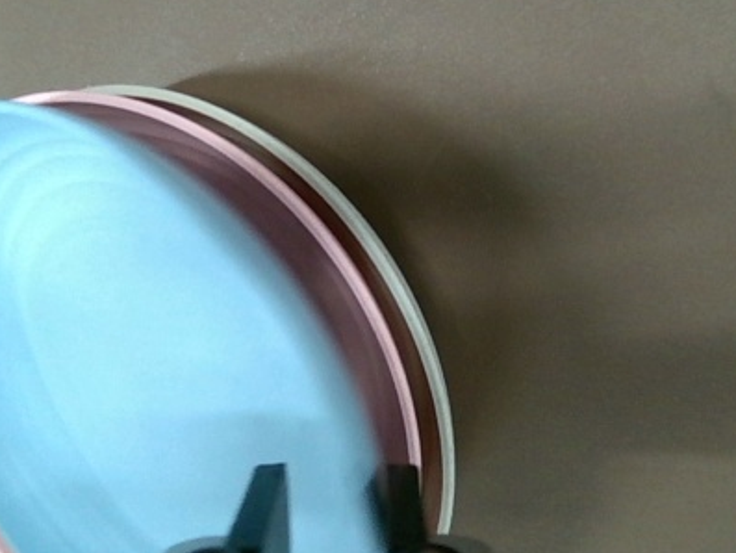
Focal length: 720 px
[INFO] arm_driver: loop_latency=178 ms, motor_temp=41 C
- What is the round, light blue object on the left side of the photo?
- A plate or shallow bowl
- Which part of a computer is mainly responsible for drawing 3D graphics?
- The graphics processor (GPU)
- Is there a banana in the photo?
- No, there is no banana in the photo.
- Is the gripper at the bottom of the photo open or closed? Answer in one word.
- Open
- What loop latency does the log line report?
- The log line reports a loop latency of 178 ms.
- Less than 10 centimeters from the camera: is that where the pink plate @ 368,325 is? (Y/N)
- N.
